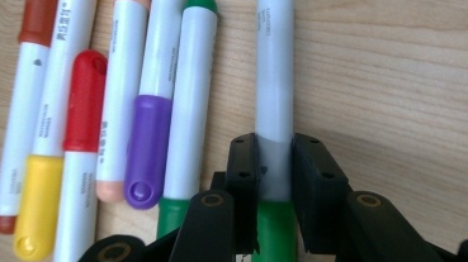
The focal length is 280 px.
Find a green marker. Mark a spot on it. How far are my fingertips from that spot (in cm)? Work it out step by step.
Where the fingertips would meet: at (268, 161), depth ≈ 11.2 cm
Green marker: at (199, 15), depth ≈ 11.6 cm
Ahead = object depth - fingertip depth = 11.6 - 11.2 = 0.4 cm
Right of the fingertips ≈ -2.9 cm
Down from the fingertips ≈ -6.1 cm
Total distance = sqrt(ahead^2 + right^2 + down^2) = sqrt(0.4^2 + (-2.9)^2 + (-6.1)^2) = 6.8 cm
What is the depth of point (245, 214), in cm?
7.6
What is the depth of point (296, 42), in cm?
12.2
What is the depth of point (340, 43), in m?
0.118
